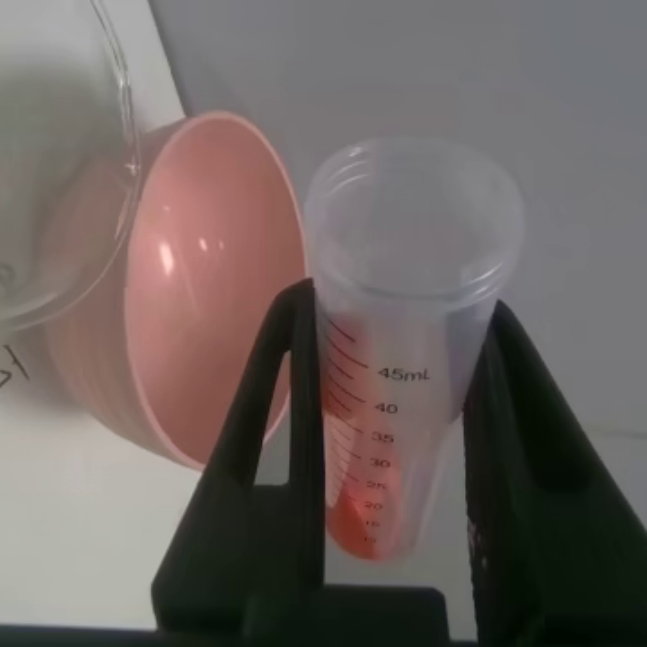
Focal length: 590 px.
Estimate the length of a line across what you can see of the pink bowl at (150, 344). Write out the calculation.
Actual size ≈ 14.0 cm
Opposite edges: (108, 427), (262, 134)
Apparent size = √((262 − 108)² + (427 − 134)²) = 331 px
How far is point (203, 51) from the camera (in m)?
0.301
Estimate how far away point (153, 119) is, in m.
0.299
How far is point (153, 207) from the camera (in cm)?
26.4
